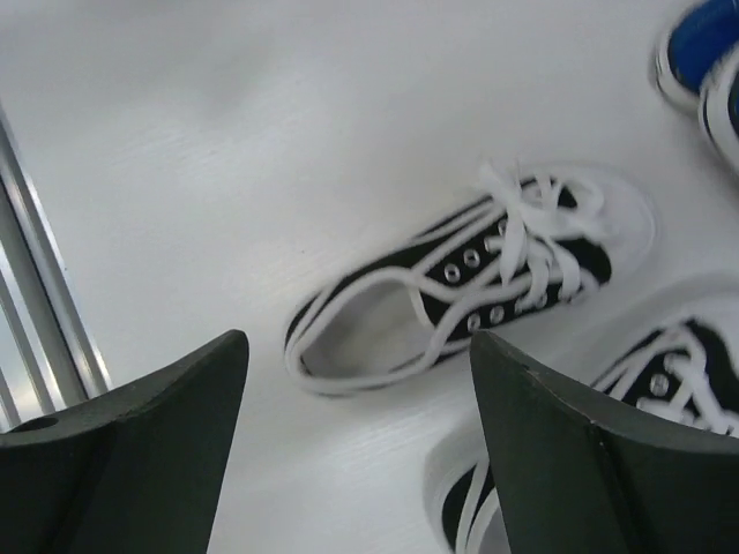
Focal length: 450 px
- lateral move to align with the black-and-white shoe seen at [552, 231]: Right 0.106 meters
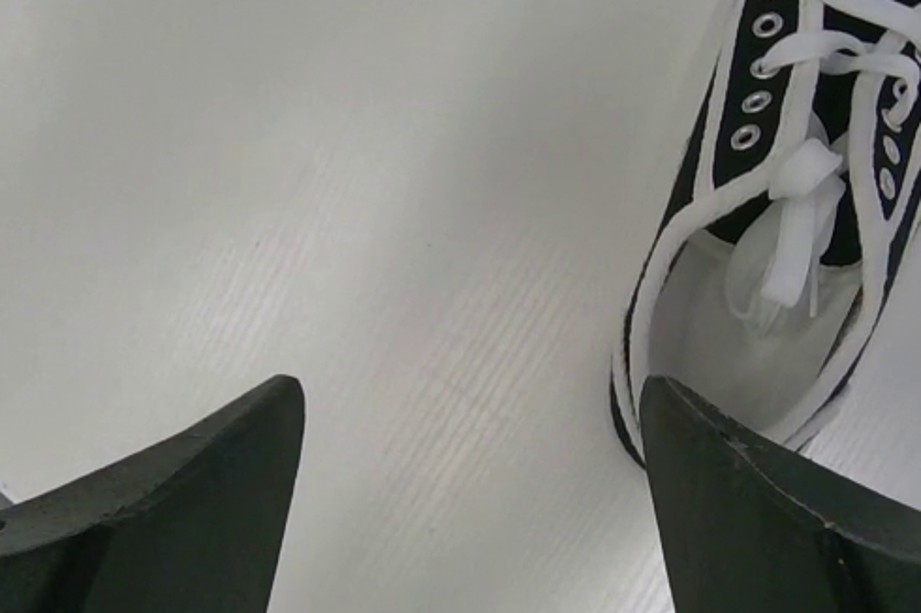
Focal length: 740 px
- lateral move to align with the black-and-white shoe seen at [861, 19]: Right 0.119 meters
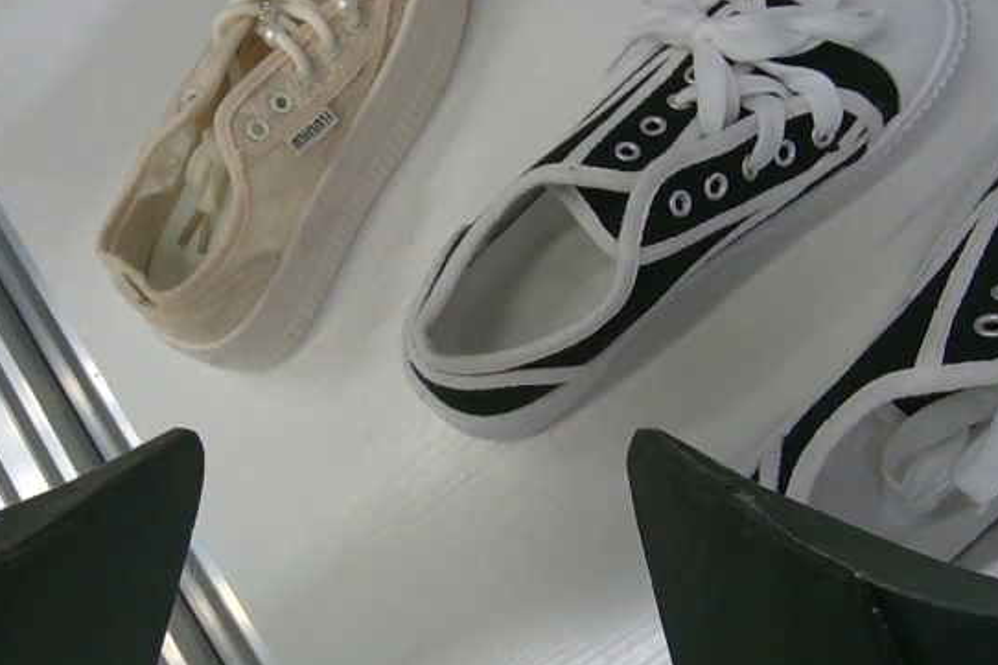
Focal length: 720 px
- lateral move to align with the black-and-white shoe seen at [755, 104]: Right 0.113 meters
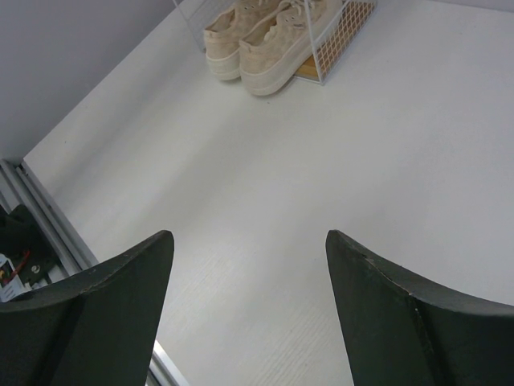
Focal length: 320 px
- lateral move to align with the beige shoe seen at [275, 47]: Right 0.036 meters
